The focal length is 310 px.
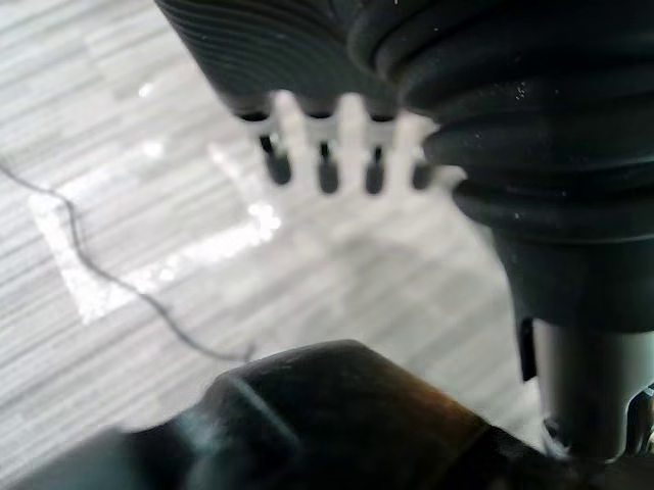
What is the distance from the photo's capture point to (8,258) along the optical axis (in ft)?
1.781

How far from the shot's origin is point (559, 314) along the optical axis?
8.8 centimetres

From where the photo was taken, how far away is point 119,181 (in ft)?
1.944

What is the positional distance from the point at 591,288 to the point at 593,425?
48 millimetres

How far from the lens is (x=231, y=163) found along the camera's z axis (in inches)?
24.43

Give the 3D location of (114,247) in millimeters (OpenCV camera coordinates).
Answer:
(-398, -13, 560)

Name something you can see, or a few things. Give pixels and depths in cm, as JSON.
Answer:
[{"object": "grey striped carpet floor", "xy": [132, 205], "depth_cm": 58.2}]

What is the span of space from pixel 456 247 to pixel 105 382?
0.641 metres

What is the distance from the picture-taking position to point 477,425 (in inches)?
4.09

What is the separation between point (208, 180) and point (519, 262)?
622 mm

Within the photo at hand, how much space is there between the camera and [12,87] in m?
0.634

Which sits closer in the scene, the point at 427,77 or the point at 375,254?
the point at 427,77

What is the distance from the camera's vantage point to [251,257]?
570mm

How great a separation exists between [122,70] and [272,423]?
83.9cm

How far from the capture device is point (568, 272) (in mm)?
78

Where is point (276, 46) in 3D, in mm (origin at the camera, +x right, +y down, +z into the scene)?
(-15, -53, 79)

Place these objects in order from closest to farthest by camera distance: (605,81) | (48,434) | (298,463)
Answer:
(605,81) → (298,463) → (48,434)

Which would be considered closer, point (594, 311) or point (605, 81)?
point (605, 81)
